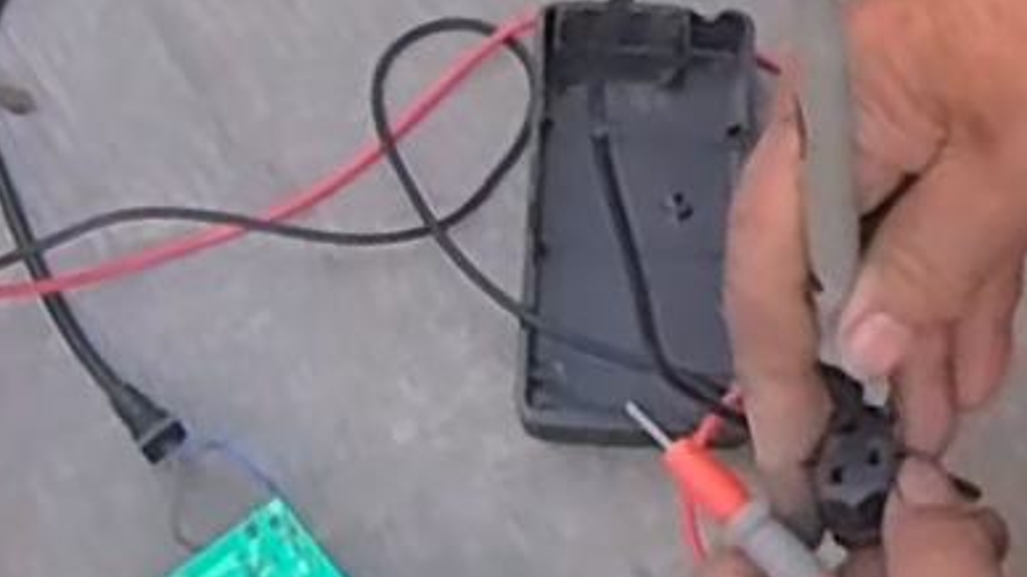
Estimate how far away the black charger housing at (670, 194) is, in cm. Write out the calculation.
Edges: (656, 2), (625, 447)
True size ≈ 13.9 cm
Size in pixels = √((656 - 625)² + (447 - 2)²) = 446 px
Focal length ≈ 1740 px
Depth = focal length · true size / size in pixels = 1740 · 13.9 / 446 = 54.2 cm
